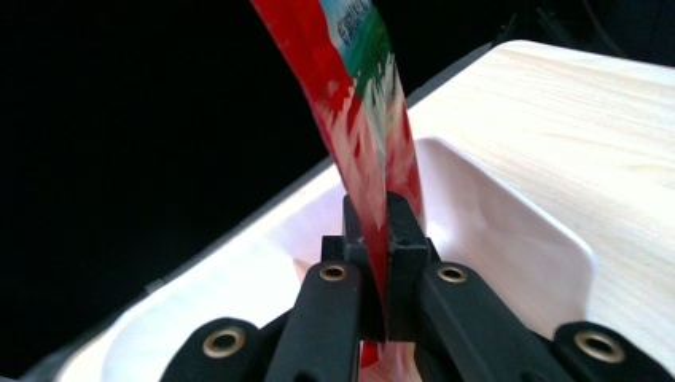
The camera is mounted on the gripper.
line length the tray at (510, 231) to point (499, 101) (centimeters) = 17
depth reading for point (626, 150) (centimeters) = 26
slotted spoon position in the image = not found
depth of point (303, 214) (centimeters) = 23
